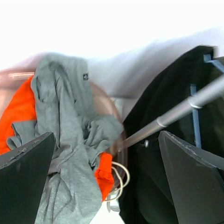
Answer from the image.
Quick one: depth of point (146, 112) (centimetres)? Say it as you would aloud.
Forty-eight centimetres.
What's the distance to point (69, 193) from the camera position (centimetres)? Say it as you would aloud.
Thirty-six centimetres.
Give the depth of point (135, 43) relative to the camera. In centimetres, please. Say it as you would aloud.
Forty-six centimetres.
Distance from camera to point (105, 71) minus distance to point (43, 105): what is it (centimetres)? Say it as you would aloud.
Nine centimetres.
